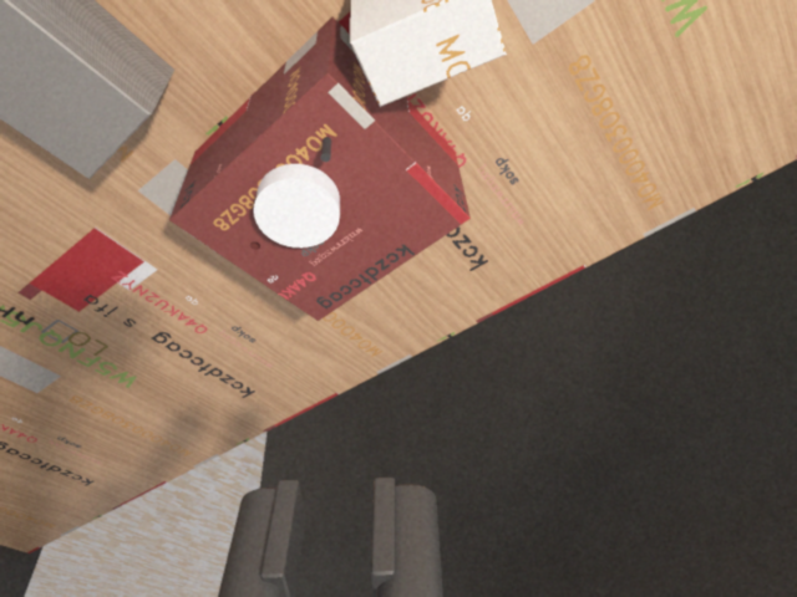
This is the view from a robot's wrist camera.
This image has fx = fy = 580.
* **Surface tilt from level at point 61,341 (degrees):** 0°
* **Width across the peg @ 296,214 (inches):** 1.5 inches
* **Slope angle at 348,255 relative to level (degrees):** 0°
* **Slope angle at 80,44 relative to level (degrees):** 90°
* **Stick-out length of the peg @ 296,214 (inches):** 0.5 inches
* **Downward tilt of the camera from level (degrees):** 45°
